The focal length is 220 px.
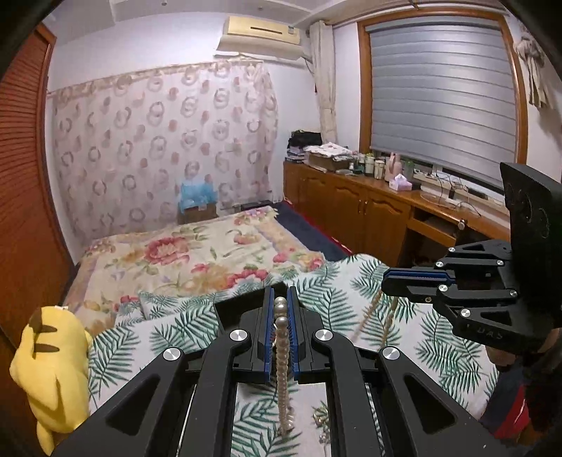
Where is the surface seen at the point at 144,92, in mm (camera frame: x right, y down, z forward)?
(-1200, -1294, 1292)

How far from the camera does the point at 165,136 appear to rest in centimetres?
159.7

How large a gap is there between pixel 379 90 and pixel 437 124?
0.649m

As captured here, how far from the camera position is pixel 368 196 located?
4.789 feet

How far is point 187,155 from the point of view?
5.864 ft

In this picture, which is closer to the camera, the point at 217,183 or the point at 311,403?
the point at 311,403

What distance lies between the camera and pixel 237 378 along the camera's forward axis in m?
0.066

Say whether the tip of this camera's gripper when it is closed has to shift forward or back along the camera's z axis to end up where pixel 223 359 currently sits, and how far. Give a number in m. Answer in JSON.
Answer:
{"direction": "back", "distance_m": 0.065}

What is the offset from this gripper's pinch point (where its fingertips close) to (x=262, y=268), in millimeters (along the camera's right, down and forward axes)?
(-80, 96, 833)

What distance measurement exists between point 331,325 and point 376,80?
2126 mm

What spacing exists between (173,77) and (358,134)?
1833 millimetres

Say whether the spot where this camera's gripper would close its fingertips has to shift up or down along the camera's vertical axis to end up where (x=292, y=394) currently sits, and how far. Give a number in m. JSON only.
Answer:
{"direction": "down", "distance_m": 0.178}

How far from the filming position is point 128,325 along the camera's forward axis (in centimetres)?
31.0

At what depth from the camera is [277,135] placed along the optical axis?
2.137 meters

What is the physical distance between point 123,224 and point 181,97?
4.267 feet

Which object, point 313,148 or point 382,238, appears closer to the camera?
point 382,238

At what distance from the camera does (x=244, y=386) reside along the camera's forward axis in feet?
0.814

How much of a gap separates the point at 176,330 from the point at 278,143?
2.205 metres

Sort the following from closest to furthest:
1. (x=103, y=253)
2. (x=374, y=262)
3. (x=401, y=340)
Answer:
(x=401, y=340)
(x=374, y=262)
(x=103, y=253)

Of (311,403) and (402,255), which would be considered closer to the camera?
(311,403)

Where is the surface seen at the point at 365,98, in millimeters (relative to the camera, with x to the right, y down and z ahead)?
(789, -1307, 1581)

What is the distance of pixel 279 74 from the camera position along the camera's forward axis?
5.928 ft

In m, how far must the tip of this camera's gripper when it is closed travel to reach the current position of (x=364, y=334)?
0.278

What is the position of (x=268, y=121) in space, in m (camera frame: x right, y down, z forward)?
(-0.126, -1.214, 1.994)

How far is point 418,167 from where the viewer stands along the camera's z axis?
1.464 meters

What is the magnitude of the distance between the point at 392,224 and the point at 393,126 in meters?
0.933

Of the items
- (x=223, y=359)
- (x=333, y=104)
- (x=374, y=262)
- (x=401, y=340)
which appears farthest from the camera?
(x=333, y=104)
